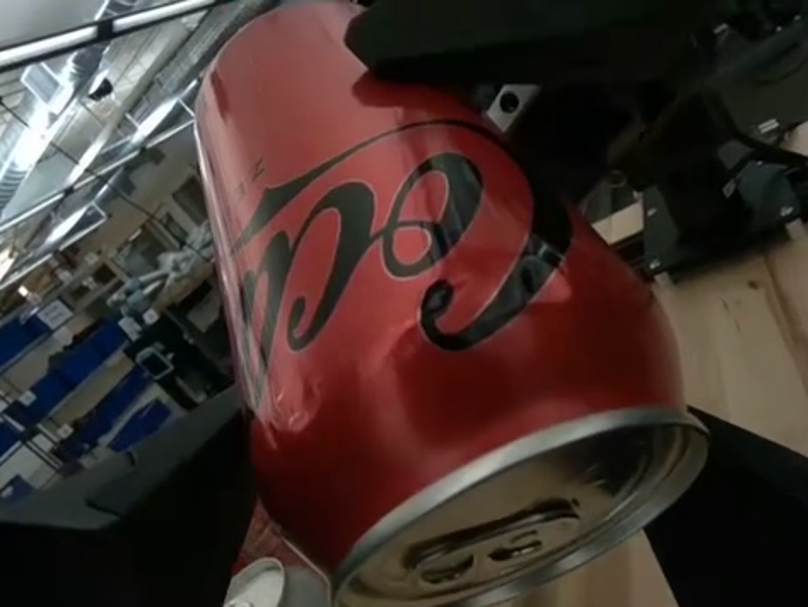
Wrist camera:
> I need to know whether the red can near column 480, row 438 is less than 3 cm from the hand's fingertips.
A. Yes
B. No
B
